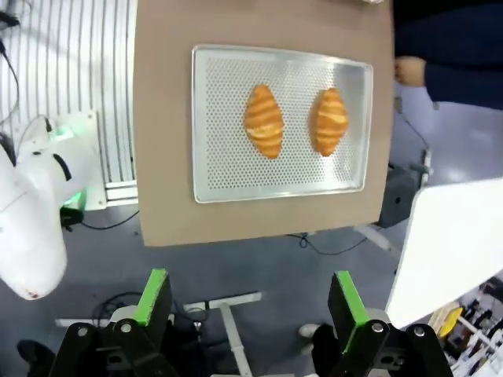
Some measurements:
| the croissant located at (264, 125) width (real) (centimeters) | 7 |
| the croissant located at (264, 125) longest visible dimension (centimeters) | 14 |
